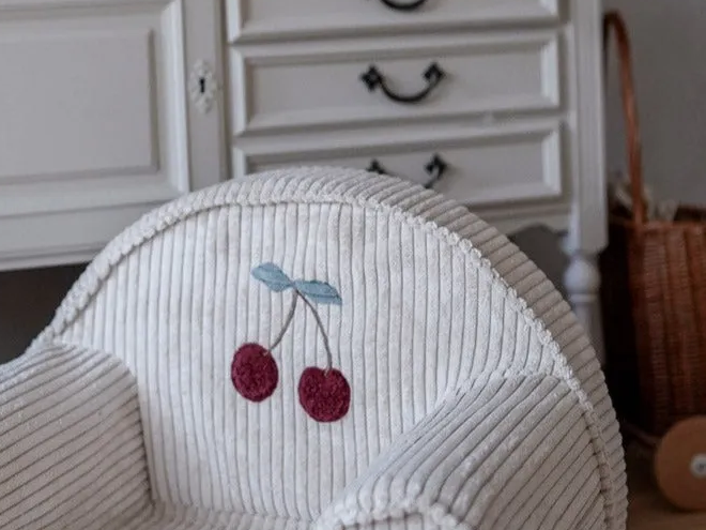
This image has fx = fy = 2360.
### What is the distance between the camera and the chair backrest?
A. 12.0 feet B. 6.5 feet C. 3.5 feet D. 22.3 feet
B

